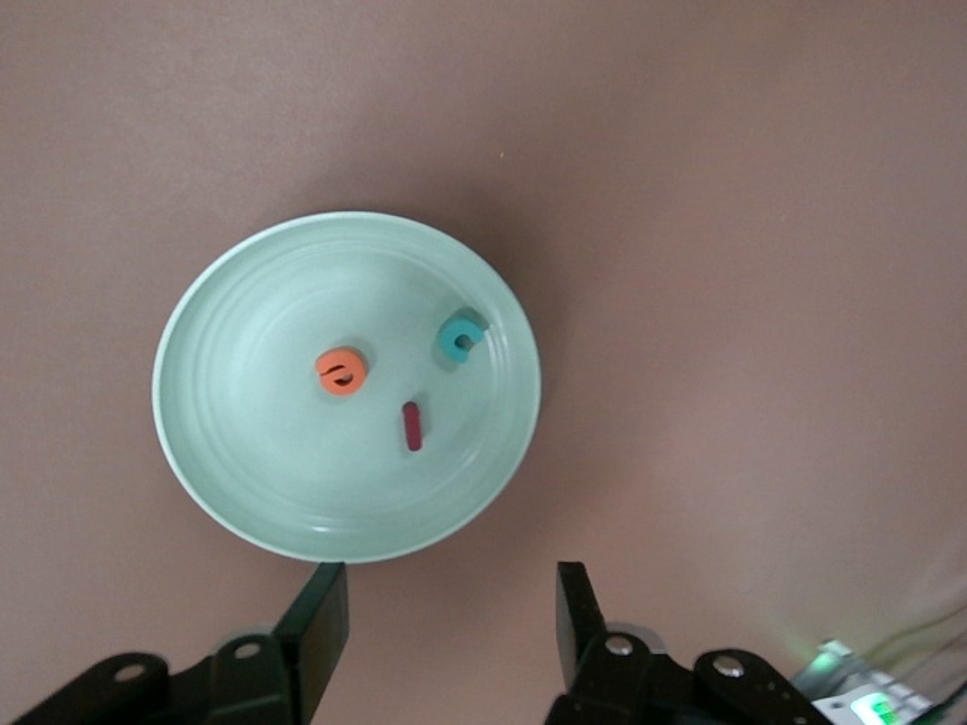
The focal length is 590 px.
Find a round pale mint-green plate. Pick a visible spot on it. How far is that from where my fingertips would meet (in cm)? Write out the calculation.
Where the fingertips would meet: at (451, 590), depth: about 16.4 cm
Round pale mint-green plate: at (310, 472), depth: about 33.7 cm
Forward = object depth - fingertip depth = 33.7 - 16.4 = 17.3 cm
Right of the fingertips: about -9.2 cm
Down from the fingertips: about -0.3 cm
Straight-line distance = sqrt(forward^2 + right^2 + down^2) = sqrt(17.3^2 + (-9.2)^2 + (-0.3)^2) = 19.6 cm
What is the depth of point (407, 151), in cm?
29.8
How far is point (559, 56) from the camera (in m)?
0.30
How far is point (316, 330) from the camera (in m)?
0.31
